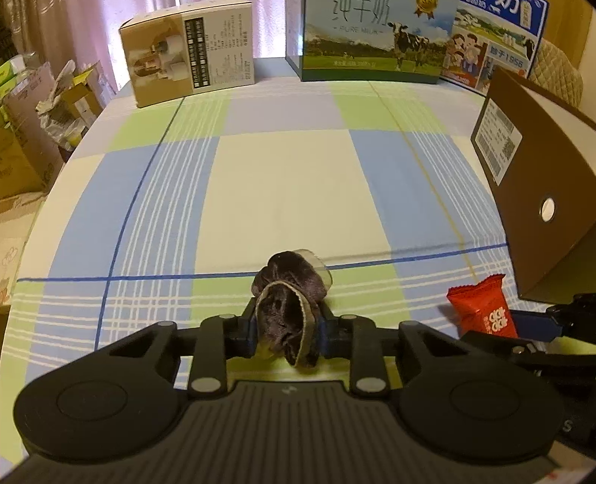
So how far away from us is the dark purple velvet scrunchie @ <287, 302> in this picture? 5.2 inches
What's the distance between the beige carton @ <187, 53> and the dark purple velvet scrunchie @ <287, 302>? 14.1 inches
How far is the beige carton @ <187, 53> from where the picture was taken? 11.7 inches
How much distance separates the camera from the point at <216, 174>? 9.9 inches
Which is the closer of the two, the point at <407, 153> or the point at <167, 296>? The point at <167, 296>
